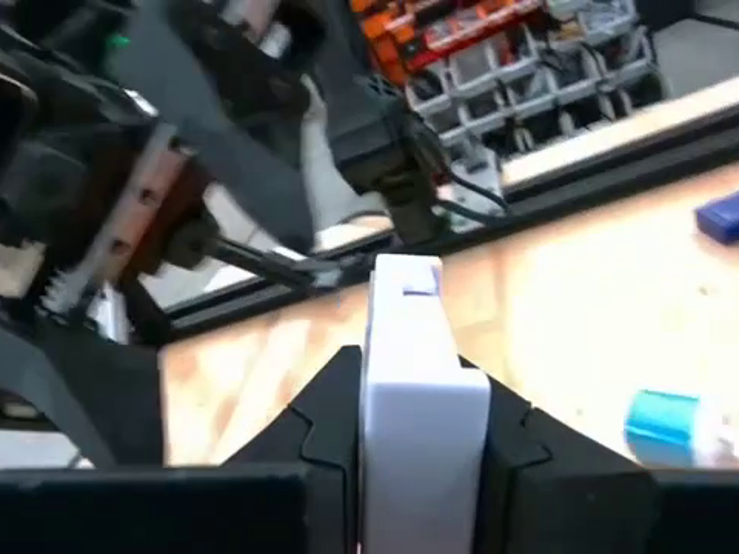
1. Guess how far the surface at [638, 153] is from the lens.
426 millimeters
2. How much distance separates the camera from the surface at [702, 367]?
257 millimeters
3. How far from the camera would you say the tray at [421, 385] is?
65 millimeters
